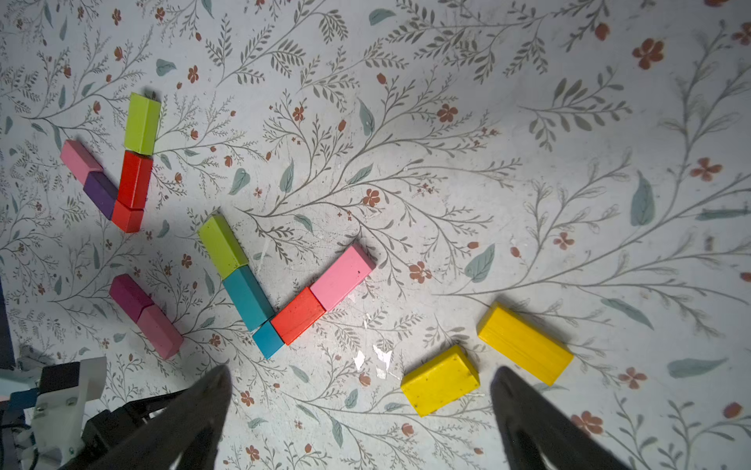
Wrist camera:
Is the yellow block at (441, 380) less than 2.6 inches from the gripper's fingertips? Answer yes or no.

no

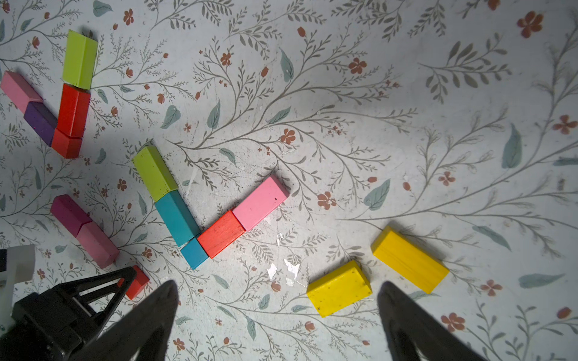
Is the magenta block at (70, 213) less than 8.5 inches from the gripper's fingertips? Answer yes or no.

no

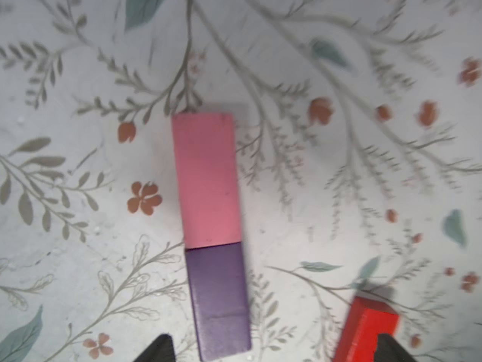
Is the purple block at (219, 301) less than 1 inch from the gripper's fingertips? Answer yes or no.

no

